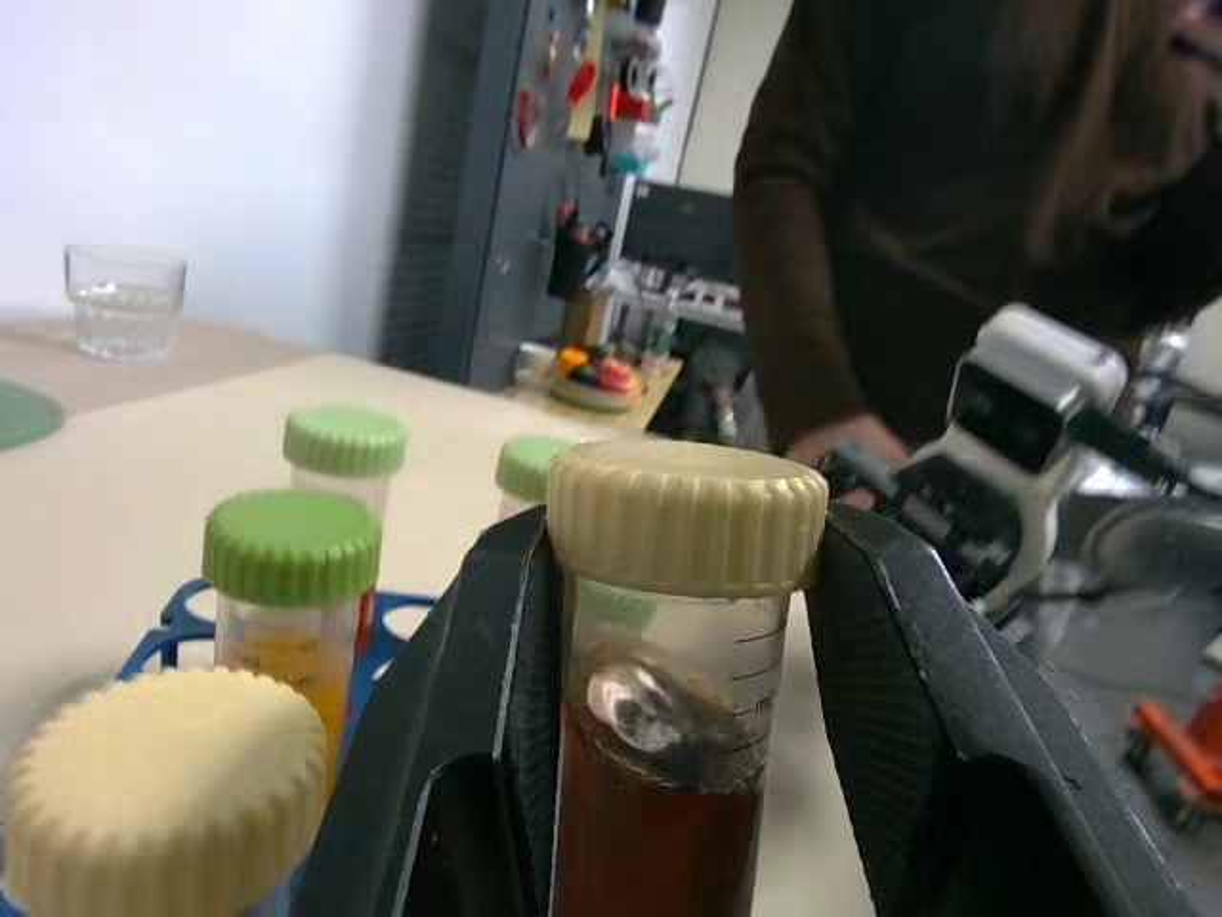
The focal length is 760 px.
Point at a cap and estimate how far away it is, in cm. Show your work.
Pixel: (669, 516)
Opposite edges: (549, 499), (819, 538)
Size in the image = sqrt((819 - 549)^2 + (538 - 499)^2) = 273 px
True size ≈ 3.0 cm
Depth = focal length * true size / size in the image = 760 * 3.0 / 273 = 8.4 cm
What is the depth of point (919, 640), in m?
0.064
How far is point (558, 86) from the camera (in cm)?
125.1
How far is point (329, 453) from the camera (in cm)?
21.7
